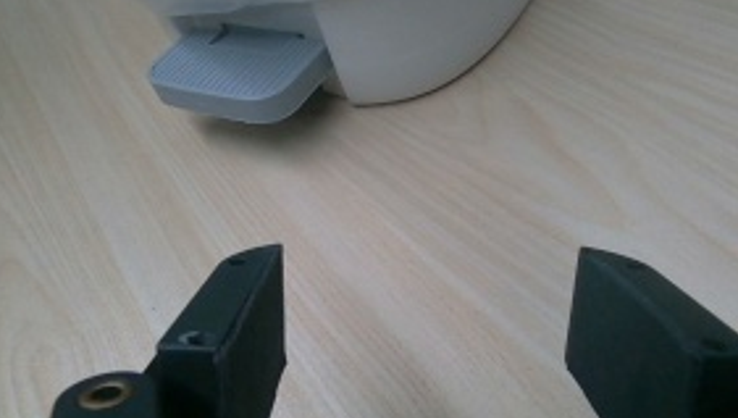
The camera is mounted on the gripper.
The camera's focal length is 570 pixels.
(1) whats closer to the camera the point at (487, 406) or the point at (644, 159)
Solution: the point at (487, 406)
(2) Compute the norm of the vector from the point at (487, 406) to the point at (607, 361). (in m)
Solution: about 0.061 meters
(3) Please determine how far apart the point at (544, 80) and the point at (429, 211) are. (in m)
Solution: about 0.072 meters
(4) quick q: the point at (153, 232) farther from cam than the point at (607, 361)?
Solution: yes
(5) Quick one: the point at (544, 80) or the point at (429, 211), which is farther out from the camera?
Solution: the point at (544, 80)
(6) How far apart, point to point, are the point at (153, 232) and the point at (644, 159)? (in m)
Solution: about 0.169 meters
